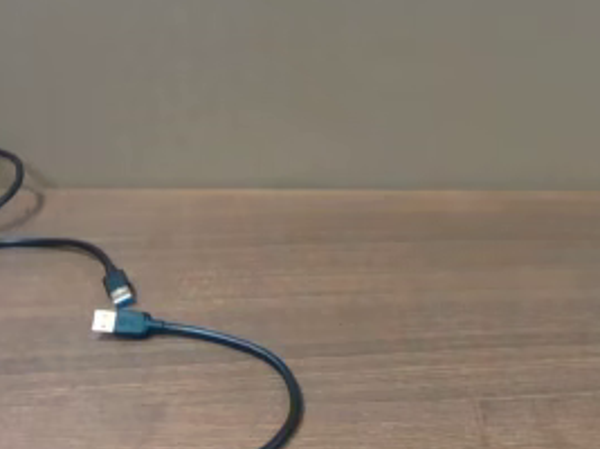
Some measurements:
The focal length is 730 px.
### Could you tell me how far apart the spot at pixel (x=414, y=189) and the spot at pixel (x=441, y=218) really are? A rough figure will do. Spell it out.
six centimetres

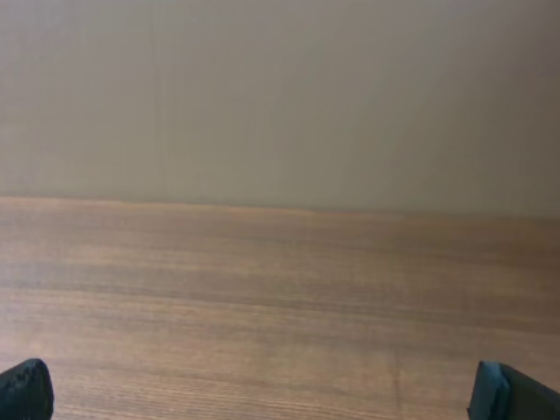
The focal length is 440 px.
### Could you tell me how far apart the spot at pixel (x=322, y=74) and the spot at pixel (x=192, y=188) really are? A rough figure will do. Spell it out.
twenty-four centimetres

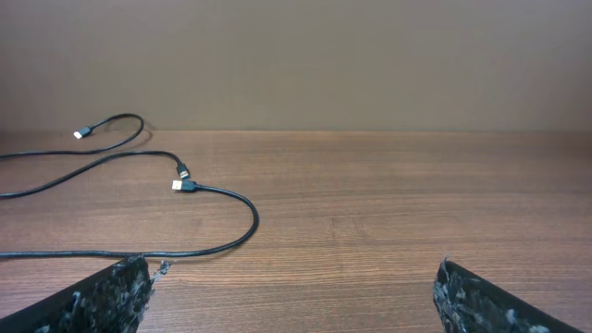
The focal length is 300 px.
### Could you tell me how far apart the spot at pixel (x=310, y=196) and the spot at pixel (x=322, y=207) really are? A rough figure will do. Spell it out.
three centimetres

